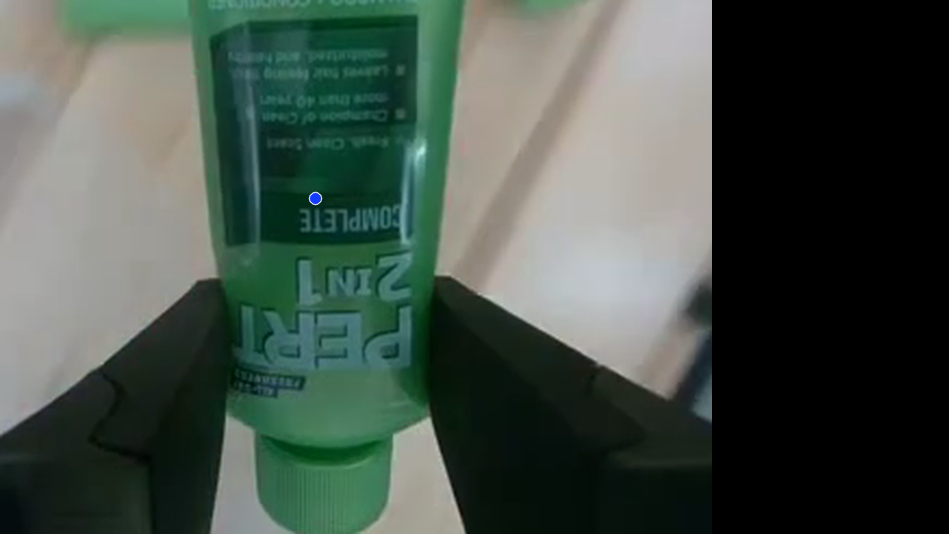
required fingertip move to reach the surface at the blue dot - Left 0.4 cm, up 2.3 cm and back 1.8 cm.
